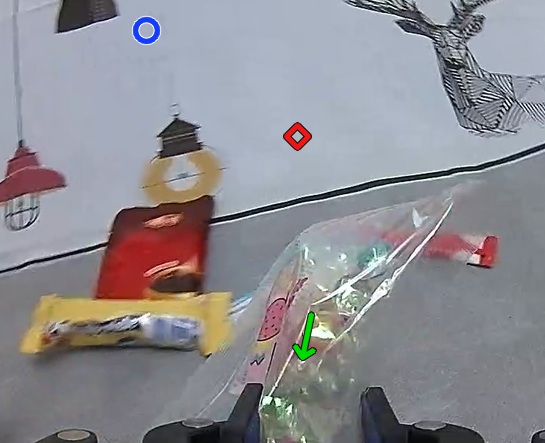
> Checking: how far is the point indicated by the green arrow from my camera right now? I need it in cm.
15
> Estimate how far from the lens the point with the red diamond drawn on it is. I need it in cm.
42
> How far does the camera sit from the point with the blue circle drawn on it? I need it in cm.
45
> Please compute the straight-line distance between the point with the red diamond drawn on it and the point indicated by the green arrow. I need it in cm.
28
